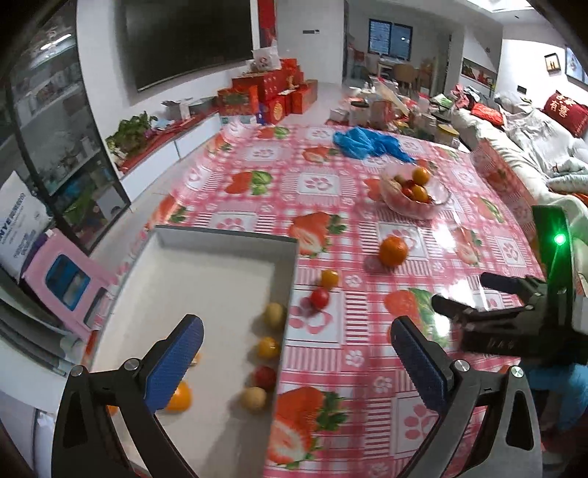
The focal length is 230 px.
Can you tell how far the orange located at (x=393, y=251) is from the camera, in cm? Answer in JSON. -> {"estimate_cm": 25.7}
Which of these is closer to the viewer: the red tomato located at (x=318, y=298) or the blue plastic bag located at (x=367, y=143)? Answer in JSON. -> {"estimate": "red tomato"}
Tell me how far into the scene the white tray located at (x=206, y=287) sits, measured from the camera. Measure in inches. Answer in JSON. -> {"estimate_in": 10.1}
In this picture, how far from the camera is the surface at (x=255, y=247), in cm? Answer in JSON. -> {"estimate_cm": 27.7}
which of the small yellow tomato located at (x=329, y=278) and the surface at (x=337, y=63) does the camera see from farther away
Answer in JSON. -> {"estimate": "surface at (x=337, y=63)"}
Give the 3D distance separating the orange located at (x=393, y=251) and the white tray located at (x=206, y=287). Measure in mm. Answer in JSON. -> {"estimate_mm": 231}
